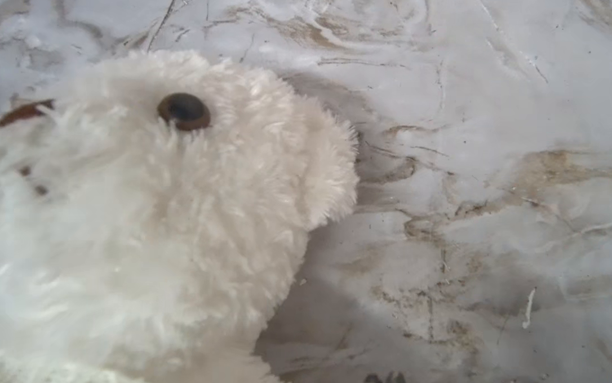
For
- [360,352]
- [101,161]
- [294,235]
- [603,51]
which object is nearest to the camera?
[101,161]

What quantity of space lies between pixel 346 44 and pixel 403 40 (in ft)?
0.120

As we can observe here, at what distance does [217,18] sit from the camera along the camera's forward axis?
0.858 feet

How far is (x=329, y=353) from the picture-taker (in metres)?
0.179

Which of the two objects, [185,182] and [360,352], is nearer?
[185,182]

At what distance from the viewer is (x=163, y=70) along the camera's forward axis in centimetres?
16.5

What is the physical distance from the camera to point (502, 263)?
0.176 m

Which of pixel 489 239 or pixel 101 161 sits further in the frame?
pixel 489 239

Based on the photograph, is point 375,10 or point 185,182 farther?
point 375,10

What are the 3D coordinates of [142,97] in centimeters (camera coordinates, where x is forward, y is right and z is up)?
(14.9, -5.5, 3.1)

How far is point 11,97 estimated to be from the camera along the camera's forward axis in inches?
10.35

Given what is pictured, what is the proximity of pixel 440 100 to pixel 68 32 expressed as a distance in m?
0.238

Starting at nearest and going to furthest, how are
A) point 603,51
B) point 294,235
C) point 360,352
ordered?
point 294,235, point 360,352, point 603,51

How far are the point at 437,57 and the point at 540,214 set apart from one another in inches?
4.24

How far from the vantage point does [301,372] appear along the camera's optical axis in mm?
179

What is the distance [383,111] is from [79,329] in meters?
0.163

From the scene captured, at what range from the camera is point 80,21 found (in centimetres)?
27.8

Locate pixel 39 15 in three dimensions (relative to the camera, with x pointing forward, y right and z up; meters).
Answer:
(0.284, -0.167, 0.108)

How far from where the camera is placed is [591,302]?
0.531 feet

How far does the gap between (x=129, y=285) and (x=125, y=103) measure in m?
0.057

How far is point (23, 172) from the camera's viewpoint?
0.418 ft

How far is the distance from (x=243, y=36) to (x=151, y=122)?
134 millimetres

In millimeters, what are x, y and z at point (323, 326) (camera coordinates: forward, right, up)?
(184, 10, -59)
